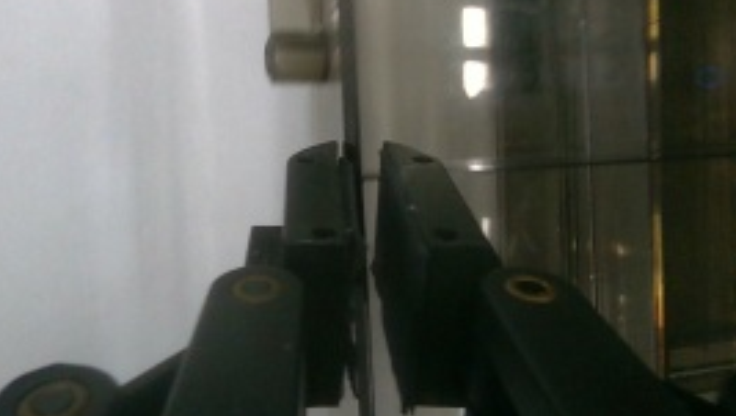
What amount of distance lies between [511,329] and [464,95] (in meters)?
0.157

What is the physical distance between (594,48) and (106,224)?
0.550 feet

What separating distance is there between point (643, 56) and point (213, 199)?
5.93 inches

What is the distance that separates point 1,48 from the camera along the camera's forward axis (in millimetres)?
158

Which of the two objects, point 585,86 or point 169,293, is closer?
point 169,293

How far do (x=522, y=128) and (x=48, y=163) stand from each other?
0.505 feet

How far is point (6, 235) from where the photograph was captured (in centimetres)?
16.4

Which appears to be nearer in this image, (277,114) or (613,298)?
(277,114)

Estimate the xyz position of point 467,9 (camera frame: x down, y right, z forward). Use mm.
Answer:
(-69, 34, 210)

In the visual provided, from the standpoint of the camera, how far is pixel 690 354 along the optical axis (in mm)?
226

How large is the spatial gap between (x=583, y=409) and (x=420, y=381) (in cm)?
3.0

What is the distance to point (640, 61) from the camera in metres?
0.209

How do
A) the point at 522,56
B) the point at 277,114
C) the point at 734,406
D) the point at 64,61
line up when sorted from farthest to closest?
the point at 522,56
the point at 277,114
the point at 64,61
the point at 734,406

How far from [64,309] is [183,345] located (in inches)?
1.46

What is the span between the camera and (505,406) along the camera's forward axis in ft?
0.228

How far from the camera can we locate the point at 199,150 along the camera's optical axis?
18.1 cm

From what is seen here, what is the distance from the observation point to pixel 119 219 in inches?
6.87

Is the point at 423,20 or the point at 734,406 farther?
the point at 423,20

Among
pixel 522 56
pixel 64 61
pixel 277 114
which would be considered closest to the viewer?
pixel 64 61

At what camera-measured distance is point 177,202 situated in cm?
18.0

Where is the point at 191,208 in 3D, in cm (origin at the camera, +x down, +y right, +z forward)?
(0.0, -5.5, 18.2)

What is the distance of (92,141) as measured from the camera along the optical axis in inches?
6.68

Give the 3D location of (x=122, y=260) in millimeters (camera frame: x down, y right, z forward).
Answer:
(16, -74, 176)
